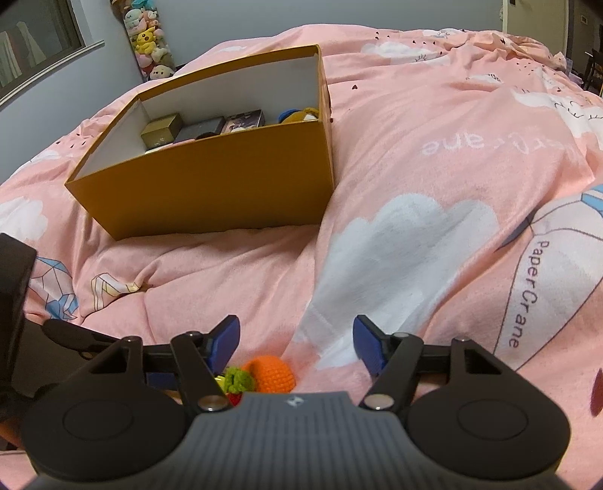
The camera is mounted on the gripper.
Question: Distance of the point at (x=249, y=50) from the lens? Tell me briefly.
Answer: It's about 64.6 cm away.

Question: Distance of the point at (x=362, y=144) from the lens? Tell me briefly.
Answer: It's about 25.0 cm away.

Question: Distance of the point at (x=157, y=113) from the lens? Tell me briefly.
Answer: It's about 38.1 cm away.

